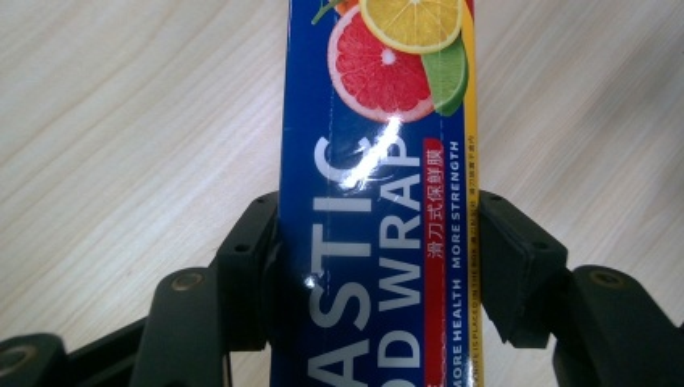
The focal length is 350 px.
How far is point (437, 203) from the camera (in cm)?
9.0
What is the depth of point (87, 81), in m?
0.188
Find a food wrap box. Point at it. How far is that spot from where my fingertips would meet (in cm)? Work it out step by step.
Where the fingertips would meet: at (372, 216), depth ≈ 11.4 cm
Food wrap box: at (376, 324), depth ≈ 8.4 cm
Forward = object depth − fingertip depth = 8.4 − 11.4 = -3.0 cm
Right of the fingertips ≈ -0.1 cm
Down from the fingertips ≈ 2.4 cm
Straight-line distance = √(forward² + right² + down²) = √((-3.0)² + (-0.1)² + 2.4²) = 3.8 cm
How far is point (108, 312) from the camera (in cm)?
18.8
